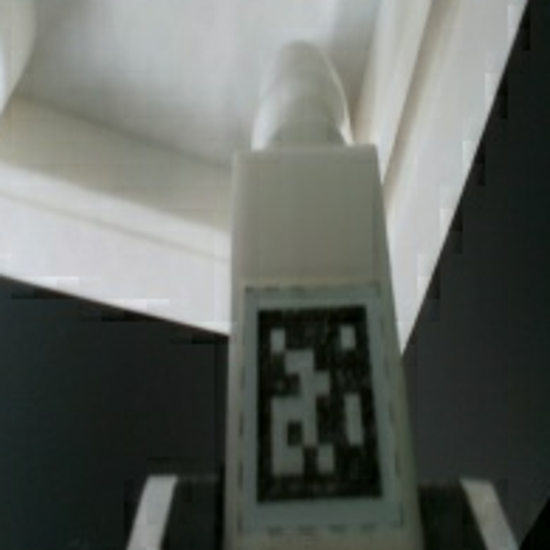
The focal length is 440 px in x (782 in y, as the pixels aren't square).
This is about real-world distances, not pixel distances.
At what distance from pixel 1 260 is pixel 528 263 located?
224 mm

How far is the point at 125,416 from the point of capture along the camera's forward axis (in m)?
0.23

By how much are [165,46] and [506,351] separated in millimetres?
187

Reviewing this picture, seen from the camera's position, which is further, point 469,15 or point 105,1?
point 105,1

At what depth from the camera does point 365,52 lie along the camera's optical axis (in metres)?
0.17

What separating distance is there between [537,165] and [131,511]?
0.23 meters

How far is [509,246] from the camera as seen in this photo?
0.20 metres

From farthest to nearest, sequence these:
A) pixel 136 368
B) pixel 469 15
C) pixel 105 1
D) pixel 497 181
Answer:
pixel 136 368 → pixel 497 181 → pixel 105 1 → pixel 469 15

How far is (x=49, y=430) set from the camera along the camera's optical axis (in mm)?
235

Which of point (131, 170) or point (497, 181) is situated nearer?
point (131, 170)

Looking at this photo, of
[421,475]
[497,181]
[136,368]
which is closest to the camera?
[497,181]

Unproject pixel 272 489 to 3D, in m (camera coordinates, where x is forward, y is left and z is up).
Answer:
(0.069, 0.000, -0.019)

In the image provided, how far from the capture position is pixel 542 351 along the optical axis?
232 millimetres

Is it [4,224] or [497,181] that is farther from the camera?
[497,181]

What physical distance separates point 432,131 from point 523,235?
0.273 feet

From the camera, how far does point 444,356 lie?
0.23 meters

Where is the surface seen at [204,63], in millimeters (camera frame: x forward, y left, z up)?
(165, 26, 44)

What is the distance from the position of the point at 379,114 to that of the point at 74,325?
148 millimetres

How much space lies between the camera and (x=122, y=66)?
164 mm

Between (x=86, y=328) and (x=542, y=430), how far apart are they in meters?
0.25

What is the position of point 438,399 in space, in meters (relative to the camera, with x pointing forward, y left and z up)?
(0.242, -0.089, -0.038)

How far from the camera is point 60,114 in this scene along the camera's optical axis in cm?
17.0

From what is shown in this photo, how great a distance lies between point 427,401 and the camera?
24.2cm
